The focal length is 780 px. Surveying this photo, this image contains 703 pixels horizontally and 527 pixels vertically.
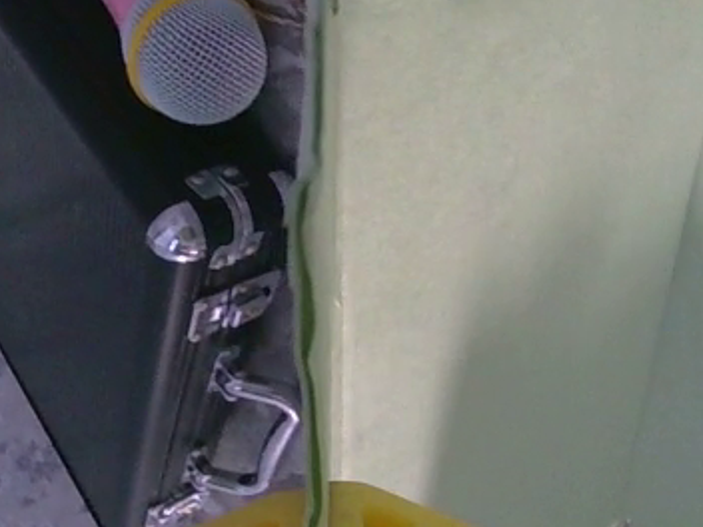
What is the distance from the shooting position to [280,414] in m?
0.375

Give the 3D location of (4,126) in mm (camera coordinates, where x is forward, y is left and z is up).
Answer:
(362, 166, 66)

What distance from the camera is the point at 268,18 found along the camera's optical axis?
0.948ft

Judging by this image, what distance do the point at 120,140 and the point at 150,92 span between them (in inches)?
0.91

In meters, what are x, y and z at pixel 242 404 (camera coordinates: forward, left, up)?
(0.415, 0.058, -0.075)

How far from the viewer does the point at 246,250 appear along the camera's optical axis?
0.957 feet

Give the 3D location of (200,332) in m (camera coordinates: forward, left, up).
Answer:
(0.314, 0.061, -0.028)

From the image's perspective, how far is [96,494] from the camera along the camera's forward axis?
45.6cm

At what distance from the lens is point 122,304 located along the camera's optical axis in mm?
321

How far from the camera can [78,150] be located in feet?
0.981

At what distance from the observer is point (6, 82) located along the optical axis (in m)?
0.338

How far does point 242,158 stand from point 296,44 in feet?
0.154

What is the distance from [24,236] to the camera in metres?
0.397

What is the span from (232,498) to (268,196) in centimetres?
24.9

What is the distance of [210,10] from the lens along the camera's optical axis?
26.4cm

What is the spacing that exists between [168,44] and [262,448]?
22.0cm
